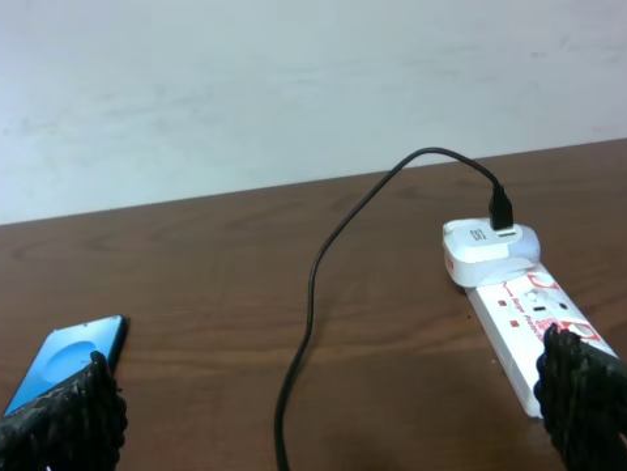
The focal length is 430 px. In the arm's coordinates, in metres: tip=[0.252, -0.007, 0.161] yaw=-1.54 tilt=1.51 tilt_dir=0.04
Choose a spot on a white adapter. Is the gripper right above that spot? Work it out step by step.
White adapter: pixel (491, 255)
Spot straight below the gripper: below the image
Gap right in the image ≈ 0.119 m
Gap up in the image ≈ 0.208 m
Image right, in the arm's axes = (cos(yaw), sin(yaw)) = (cos(-1.54), sin(-1.54)) = (0.031, -1.000)
Image up, in the arm's axes = (-sin(yaw), cos(yaw)) = (1.000, 0.031)
Move = gap right · image right + gap up · image up = 0.119 · (0.031, -1.000) + 0.208 · (1.000, 0.031) = (0.212, -0.113) m
New position = tip + move = (0.252, -0.007) + (0.212, -0.113) = (0.464, -0.120) m
Distance to move = √(0.212² + (-0.113)²) = 0.240 m
Lined up (within 0.02 m)? 0.240 ≥ 0.02, so no
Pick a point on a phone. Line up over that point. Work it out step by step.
Phone: pixel (62, 359)
Spot straight below the gripper: below the image
Gap right in the image ≈ -0.242 m
Gap up in the image ≈ 0.199 m
Image right, in the arm's axes = (cos(yaw), sin(yaw)) = (cos(-1.54), sin(-1.54)) = (0.031, -1.000)
Image up, in the arm's axes = (-sin(yaw), cos(yaw)) = (1.000, 0.031)
Move = gap right · image right + gap up · image up = -0.242 · (0.031, -1.000) + 0.199 · (1.000, 0.031) = (0.191, 0.248) m
New position = tip + move = (0.252, -0.007) + (0.191, 0.248) = (0.443, 0.241) m
Distance to move = √(0.191² + 0.248²) = 0.313 m
Lined up to begin with (within 0.02 m)? 0.313 ≥ 0.02, so no
